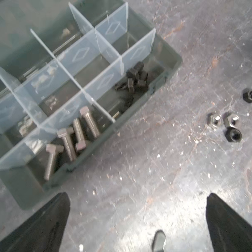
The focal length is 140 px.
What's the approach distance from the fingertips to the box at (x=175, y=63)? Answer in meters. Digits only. 0.188
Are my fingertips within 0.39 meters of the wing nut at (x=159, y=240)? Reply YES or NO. YES
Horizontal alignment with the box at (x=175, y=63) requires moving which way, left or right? right
